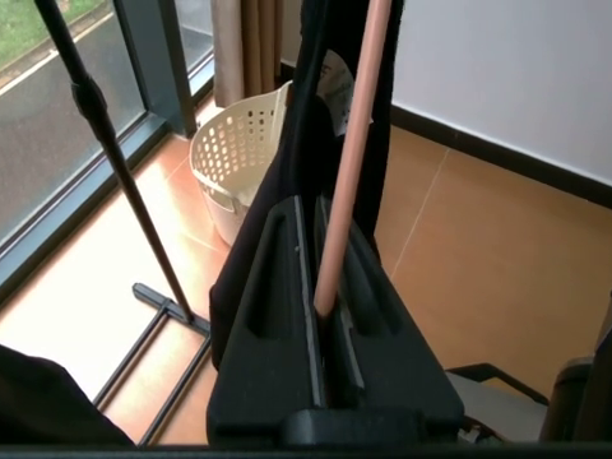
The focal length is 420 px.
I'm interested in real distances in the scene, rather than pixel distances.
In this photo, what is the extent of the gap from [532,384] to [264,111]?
3.490ft

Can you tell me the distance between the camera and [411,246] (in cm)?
134.5

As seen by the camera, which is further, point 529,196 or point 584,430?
point 529,196

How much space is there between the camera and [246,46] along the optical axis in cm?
137.6

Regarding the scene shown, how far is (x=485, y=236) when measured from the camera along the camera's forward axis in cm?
139.4

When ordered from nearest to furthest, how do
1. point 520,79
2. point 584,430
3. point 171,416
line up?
point 584,430
point 171,416
point 520,79

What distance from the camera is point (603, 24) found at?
1121 mm

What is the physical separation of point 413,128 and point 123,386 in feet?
4.337

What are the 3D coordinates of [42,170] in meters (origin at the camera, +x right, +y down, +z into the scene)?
(-0.795, -0.180, 1.199)

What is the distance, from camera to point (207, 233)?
52.35 inches

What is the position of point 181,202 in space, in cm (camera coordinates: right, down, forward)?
(-42.2, -9.4, 138.7)

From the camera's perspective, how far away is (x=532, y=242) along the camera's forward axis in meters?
1.400

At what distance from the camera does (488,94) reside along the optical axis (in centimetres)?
140.1

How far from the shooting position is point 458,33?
1.301m

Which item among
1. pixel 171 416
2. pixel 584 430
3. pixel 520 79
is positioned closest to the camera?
pixel 584 430

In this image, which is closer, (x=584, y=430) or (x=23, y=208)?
(x=584, y=430)

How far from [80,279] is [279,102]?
31.31 inches

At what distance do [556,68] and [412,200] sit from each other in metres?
0.558

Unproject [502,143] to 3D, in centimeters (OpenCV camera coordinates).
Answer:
(69.4, -30.5, 150.7)

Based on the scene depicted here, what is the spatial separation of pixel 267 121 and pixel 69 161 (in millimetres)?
652

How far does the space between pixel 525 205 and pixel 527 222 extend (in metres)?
0.072

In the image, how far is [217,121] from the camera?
1190 mm
